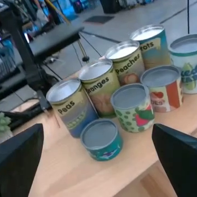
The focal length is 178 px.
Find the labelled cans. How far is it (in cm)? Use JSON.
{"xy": [129, 98], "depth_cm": 29.1}
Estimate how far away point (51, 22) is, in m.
1.446
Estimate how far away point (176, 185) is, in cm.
8.5
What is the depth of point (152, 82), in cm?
29.8
